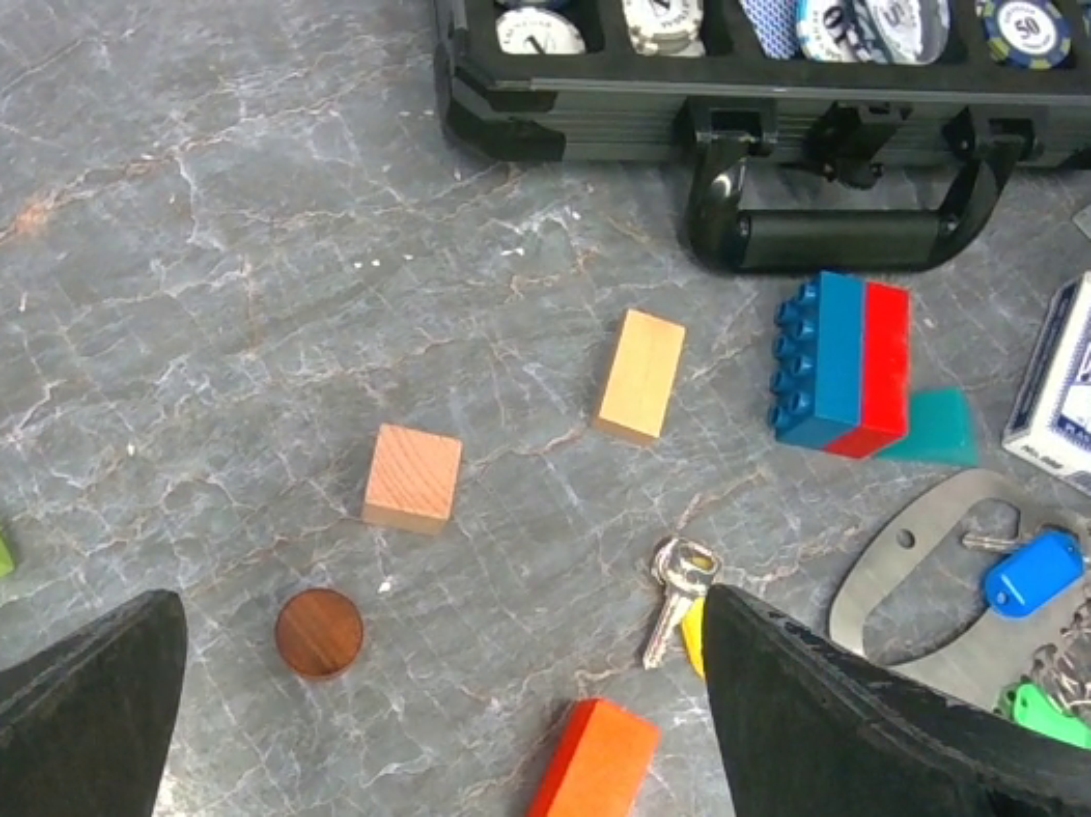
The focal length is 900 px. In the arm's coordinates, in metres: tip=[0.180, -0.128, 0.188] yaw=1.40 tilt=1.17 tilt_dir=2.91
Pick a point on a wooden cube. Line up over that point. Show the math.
Wooden cube: pixel (415, 465)
Going straight down, the gripper lands at: (375, 695)
Gap right in the picture ≈ 0.011 m
Gap up in the picture ≈ 0.076 m
Picture right, in the arm's axes = (cos(yaw), sin(yaw)) = (cos(1.40), sin(1.40)) = (0.170, 0.985)
Picture up, in the arm's axes = (-sin(yaw), cos(yaw)) = (-0.985, 0.170)
Move = gap right × picture right + gap up × picture up = 0.011 × (0.170, 0.985) + 0.076 × (-0.985, 0.170) = (-0.073, 0.024) m
Goal = tip + move = (0.180, -0.128) + (-0.073, 0.024) = (0.107, -0.104) m
Distance to move = √((-0.073)² + 0.024²) = 0.077 m
Lined up before the move (within 0.02 m)? 0.077 ≥ 0.02, so no
